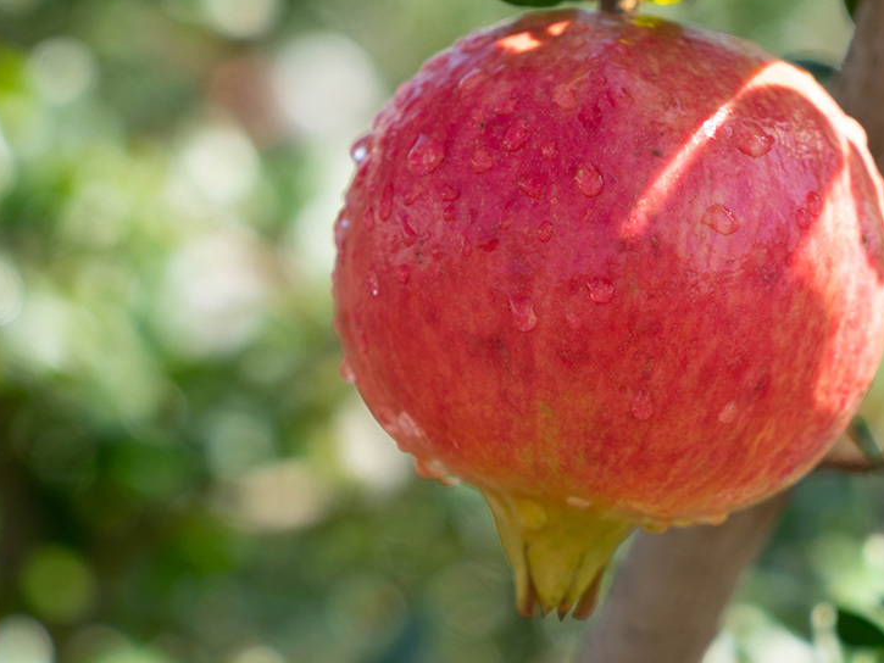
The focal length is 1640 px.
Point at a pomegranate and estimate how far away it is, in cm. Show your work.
Location: (609, 283)
Edge pixels: (394, 436), (843, 113)
Apparent size = √((843 − 394)² + (436 − 113)²) = 553 px
Real size ≈ 8.3 cm
Depth = focal length × real size ÷ apparent size = 1640 × 8.3 ÷ 553 = 24.6 cm
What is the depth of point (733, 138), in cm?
24.5
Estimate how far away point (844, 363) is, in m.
0.25
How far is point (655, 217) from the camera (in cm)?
23.6
